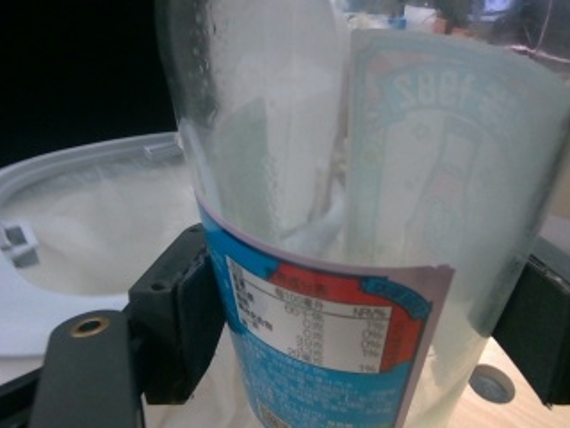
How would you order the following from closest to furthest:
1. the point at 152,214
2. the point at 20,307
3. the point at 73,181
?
the point at 20,307 → the point at 73,181 → the point at 152,214

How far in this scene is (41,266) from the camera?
29.0 cm

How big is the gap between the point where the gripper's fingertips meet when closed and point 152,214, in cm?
25.4

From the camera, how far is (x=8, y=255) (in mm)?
180

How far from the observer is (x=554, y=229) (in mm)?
1874

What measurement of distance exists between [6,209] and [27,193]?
1.9cm

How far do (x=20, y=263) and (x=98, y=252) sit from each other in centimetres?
13.2

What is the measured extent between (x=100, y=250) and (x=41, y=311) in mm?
182

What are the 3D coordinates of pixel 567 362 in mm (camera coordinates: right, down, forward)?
(53, 28, 68)

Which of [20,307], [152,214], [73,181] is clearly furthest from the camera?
[152,214]

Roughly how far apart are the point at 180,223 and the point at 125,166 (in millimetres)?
72

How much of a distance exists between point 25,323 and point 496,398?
42.0cm

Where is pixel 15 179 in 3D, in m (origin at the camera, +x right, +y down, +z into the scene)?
(-0.167, -0.022, 0.253)

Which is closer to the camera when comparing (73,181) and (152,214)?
(73,181)

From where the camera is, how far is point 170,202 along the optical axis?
33.4 centimetres

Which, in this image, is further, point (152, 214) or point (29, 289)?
point (152, 214)

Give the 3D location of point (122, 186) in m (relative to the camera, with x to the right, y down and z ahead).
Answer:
(-0.124, -0.021, 0.306)

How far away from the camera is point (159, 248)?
34.9 cm

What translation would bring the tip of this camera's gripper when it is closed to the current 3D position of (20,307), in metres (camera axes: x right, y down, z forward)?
(-0.112, 0.027, 0.034)

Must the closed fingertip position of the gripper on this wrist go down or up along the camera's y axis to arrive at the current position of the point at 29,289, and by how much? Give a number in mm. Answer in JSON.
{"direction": "down", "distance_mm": 22}

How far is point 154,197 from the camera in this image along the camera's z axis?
0.325 m

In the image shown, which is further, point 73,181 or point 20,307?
point 73,181

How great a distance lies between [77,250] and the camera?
303 millimetres

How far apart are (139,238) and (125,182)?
5.2cm

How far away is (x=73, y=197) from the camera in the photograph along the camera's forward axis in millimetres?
290

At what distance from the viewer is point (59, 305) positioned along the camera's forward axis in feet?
0.474
